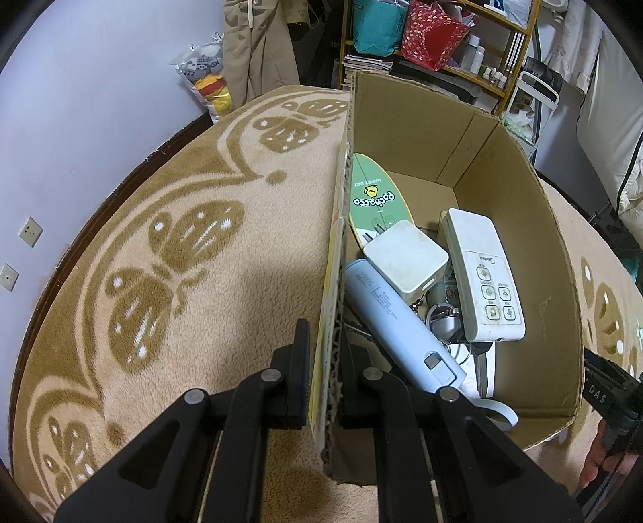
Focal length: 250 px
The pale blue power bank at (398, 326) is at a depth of 13.9 centimetres.
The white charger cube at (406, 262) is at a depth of 16.1 centimetres.
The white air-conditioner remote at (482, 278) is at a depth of 13.9 centimetres.
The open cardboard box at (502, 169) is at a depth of 15.8 centimetres.
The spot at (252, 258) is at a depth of 20.8 centimetres.
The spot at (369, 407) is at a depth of 6.7 centimetres.
